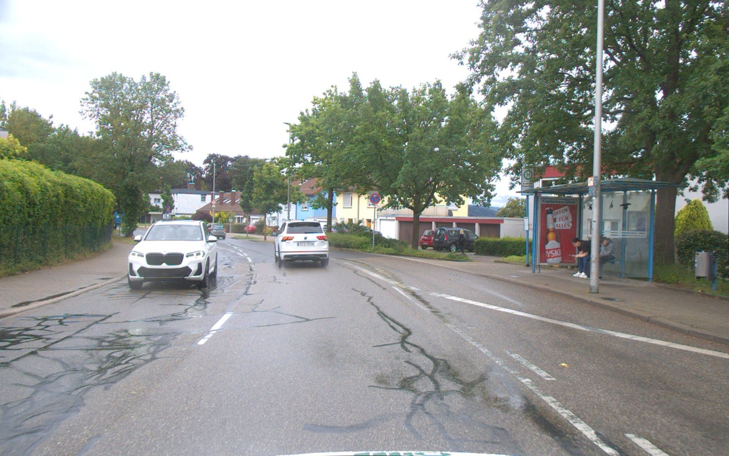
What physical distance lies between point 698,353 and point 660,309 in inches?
112

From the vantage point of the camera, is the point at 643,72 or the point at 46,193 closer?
the point at 643,72

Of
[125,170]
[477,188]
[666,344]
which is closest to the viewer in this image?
[666,344]

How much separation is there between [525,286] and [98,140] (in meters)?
41.0

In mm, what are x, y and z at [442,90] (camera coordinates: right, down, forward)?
(3806, -6707, 32266)

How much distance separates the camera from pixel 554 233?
61.5 ft

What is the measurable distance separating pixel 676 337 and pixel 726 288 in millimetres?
7168

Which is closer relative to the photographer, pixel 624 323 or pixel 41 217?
pixel 624 323

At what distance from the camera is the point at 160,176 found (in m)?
47.2

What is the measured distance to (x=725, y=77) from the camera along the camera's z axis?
449 inches

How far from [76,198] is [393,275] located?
12.8 m

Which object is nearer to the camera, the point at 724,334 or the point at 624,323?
the point at 724,334

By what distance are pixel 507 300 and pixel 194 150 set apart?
41922mm

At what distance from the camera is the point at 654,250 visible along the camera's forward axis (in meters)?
18.3

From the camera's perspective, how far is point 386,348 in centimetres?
770

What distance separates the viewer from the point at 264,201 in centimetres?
5353

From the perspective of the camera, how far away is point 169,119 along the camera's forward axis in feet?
163

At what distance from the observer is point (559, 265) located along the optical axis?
19934 mm

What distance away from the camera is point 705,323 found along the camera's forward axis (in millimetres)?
8854

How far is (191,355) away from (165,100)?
44961 millimetres

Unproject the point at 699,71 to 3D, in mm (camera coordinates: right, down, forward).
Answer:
(7213, -3193, 13431)

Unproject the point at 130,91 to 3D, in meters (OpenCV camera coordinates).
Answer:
(-18.12, -9.55, 46.25)

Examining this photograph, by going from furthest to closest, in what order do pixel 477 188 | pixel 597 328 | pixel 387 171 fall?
1. pixel 477 188
2. pixel 387 171
3. pixel 597 328
